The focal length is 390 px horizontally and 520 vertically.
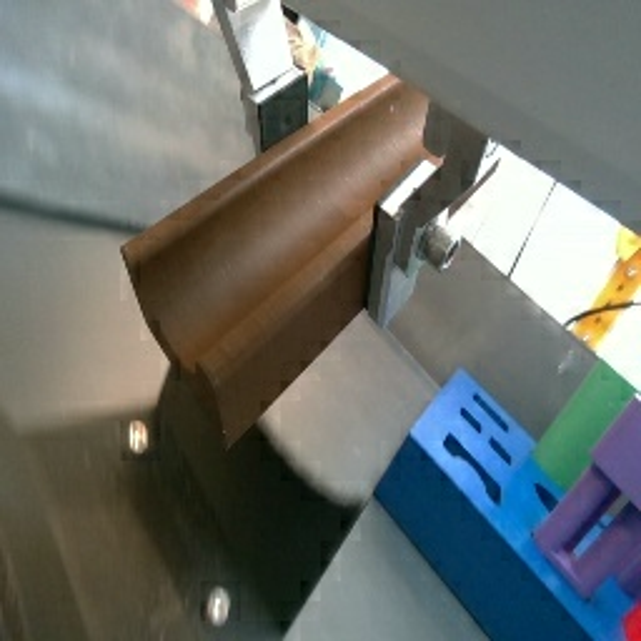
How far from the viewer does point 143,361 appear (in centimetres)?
25.5

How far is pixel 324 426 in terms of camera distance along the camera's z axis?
1.068ft

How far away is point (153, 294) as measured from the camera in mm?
103

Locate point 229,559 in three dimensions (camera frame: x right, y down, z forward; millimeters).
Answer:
(-40, 86, 186)

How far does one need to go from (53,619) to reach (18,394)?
94mm

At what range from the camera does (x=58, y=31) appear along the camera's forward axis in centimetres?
32.0

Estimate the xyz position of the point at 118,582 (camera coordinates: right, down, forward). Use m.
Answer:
(-0.077, 0.078, 0.154)

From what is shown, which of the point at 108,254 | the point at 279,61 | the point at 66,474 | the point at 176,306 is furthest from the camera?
the point at 108,254

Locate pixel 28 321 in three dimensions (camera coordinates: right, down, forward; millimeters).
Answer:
(-165, 1, 224)

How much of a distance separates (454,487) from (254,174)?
22.4 cm

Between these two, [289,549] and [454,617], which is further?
[454,617]

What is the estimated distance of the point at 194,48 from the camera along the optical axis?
1.440 feet

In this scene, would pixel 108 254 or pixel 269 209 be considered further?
pixel 108 254

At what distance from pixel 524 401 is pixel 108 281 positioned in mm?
489

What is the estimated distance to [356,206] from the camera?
0.418 ft

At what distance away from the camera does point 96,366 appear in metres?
0.230

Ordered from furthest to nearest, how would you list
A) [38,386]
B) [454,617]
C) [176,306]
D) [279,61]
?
1. [454,617]
2. [38,386]
3. [279,61]
4. [176,306]

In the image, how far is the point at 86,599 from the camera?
0.471 feet

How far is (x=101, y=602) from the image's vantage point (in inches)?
5.74

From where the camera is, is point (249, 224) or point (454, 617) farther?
point (454, 617)

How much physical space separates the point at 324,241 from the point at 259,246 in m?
0.020

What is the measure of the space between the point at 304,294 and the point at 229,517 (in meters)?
0.122

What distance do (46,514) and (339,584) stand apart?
151mm
